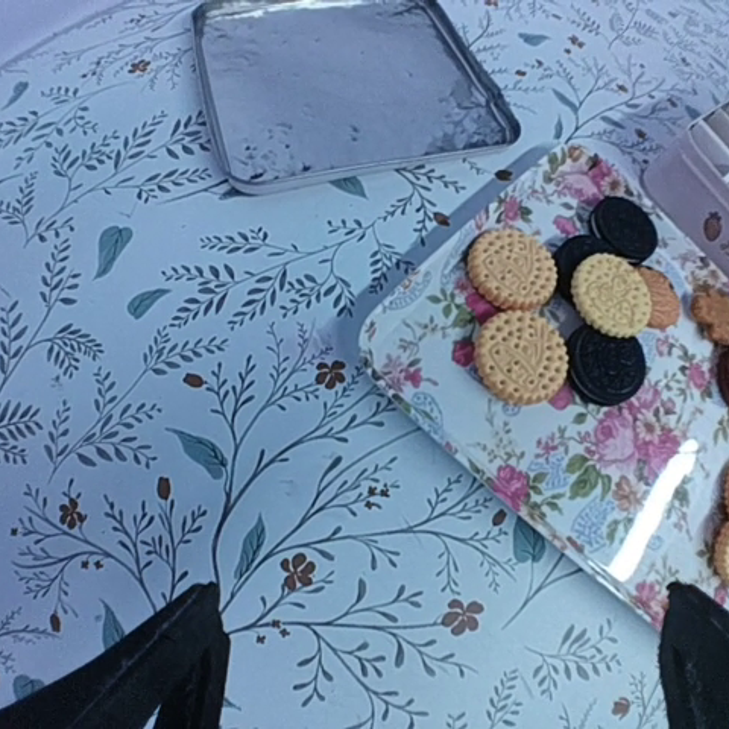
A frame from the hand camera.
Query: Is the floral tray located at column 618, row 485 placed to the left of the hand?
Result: nope
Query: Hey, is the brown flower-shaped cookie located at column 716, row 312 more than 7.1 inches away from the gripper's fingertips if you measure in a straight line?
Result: yep
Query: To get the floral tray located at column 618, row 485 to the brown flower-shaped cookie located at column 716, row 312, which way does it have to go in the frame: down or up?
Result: up
